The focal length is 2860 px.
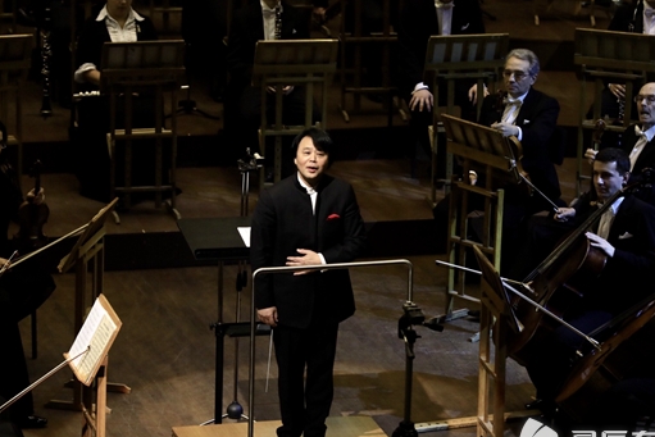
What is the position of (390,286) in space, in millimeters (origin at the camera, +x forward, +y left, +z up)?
(14959, -329, -356)

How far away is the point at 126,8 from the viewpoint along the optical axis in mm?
15428

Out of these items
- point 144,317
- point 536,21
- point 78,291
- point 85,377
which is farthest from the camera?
point 536,21

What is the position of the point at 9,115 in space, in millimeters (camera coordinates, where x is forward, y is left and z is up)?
(17379, 1935, 624)

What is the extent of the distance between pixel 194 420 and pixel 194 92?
7352mm

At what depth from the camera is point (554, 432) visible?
38.0 feet

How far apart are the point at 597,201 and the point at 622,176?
0.33 meters

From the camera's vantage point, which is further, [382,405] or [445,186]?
[445,186]

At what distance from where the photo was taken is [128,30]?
1554 cm

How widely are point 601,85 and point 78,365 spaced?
6169 millimetres

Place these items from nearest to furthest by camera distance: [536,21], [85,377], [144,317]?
[85,377]
[144,317]
[536,21]

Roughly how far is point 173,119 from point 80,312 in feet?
12.1

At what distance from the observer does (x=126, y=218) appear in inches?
606

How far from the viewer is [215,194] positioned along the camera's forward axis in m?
16.2

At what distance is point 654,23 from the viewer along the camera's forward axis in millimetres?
15935

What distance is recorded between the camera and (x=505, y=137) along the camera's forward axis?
488 inches

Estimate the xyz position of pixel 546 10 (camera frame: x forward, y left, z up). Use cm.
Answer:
(2204, -169, 160)

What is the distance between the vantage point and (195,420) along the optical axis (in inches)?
468

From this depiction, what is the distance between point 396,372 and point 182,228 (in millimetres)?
1872

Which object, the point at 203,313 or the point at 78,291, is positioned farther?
the point at 203,313

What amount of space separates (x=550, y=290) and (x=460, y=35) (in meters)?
4.25

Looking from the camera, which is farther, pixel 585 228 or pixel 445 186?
pixel 445 186

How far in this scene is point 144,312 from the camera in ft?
46.0
